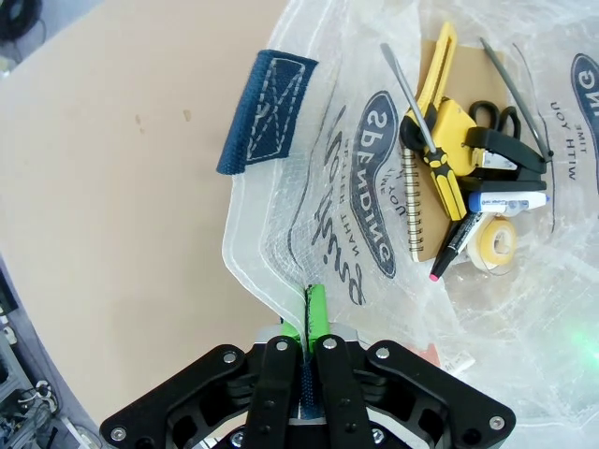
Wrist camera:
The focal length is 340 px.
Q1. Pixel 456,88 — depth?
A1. The depth is 11.0 inches.

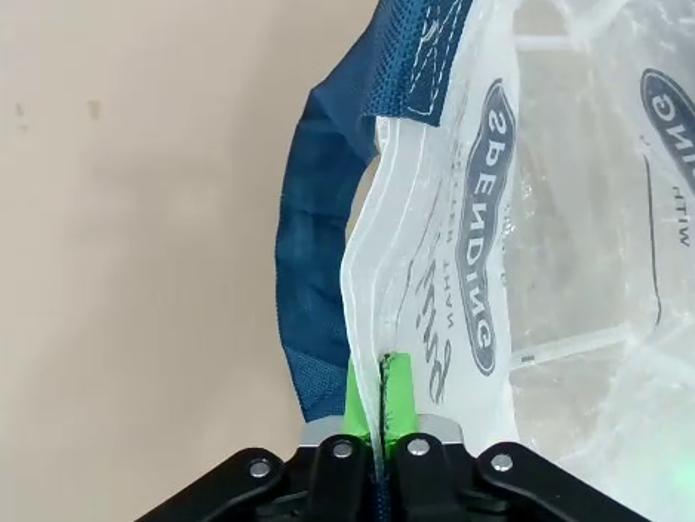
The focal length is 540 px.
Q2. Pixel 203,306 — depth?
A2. The depth is 13.8 inches.

